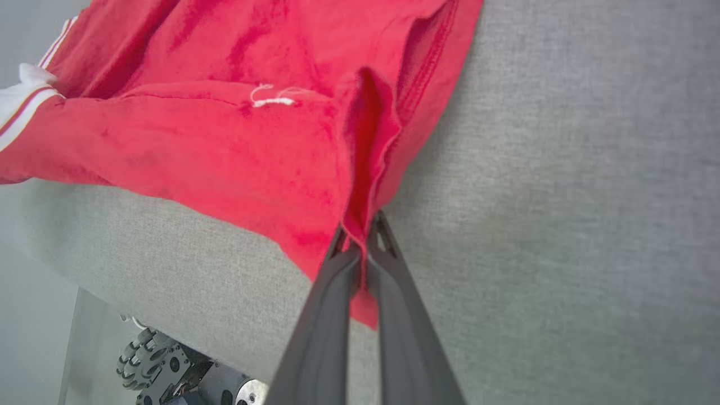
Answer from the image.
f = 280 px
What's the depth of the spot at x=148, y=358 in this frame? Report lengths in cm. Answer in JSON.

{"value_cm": 44.4}

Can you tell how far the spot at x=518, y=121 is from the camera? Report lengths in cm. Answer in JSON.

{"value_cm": 12.6}

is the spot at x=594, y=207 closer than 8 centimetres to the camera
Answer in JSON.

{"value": false}

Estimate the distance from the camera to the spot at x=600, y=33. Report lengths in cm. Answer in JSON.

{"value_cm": 11.8}

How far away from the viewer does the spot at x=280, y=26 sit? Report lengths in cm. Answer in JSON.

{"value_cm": 16.9}

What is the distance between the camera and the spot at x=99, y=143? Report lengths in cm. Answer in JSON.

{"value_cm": 19.6}

